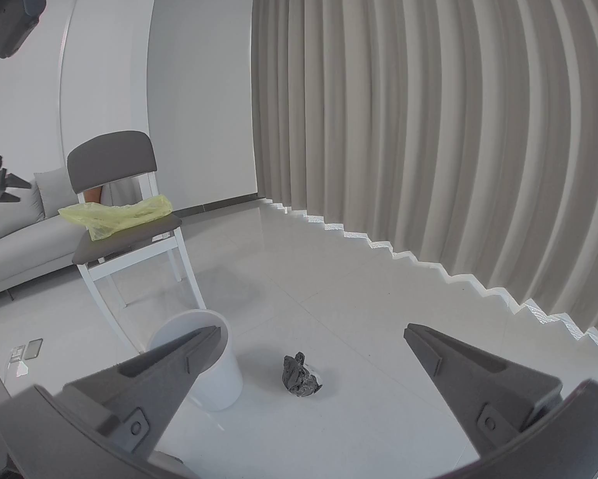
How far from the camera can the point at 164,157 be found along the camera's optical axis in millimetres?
1692

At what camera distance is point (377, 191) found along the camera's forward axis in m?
1.144

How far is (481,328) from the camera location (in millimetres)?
604

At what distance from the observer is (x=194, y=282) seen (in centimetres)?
73.4

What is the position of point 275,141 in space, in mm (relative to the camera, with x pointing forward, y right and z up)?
(1872, -248, 971)

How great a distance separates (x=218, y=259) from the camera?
124.6cm

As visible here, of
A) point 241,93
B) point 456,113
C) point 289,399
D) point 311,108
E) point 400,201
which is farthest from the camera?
point 241,93

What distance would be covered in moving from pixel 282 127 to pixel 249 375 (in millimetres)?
1839

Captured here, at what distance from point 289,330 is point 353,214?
92.5 centimetres

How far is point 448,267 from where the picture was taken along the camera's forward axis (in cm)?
89.9

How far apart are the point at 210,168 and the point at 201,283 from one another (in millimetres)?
1463

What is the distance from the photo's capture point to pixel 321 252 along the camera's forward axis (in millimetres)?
1271

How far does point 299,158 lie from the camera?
1.687 m

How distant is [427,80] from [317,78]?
85.7cm

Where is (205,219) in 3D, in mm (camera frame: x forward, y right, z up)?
(1923, -946, 194)

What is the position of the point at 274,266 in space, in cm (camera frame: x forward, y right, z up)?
(115.5, -14.3, -15.2)

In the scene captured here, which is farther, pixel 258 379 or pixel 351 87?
pixel 351 87

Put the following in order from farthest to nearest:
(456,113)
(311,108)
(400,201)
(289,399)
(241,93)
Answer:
(241,93), (311,108), (400,201), (456,113), (289,399)

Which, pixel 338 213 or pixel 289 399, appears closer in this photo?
pixel 289 399

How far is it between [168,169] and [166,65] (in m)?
1.064

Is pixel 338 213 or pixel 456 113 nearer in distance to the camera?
pixel 456 113

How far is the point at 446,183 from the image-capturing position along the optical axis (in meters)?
0.807

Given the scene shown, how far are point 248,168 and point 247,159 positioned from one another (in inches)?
3.97
